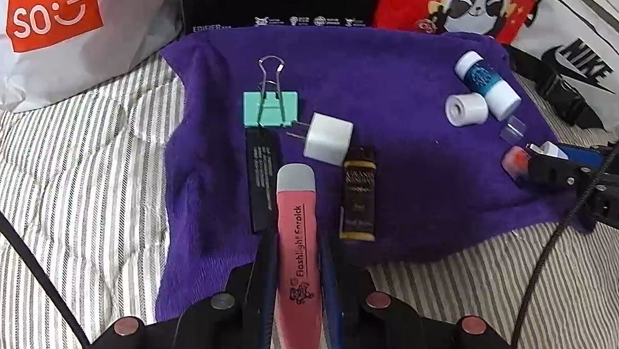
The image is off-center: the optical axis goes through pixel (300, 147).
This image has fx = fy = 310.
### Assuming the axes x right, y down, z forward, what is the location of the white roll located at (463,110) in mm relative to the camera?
148, -44, 251

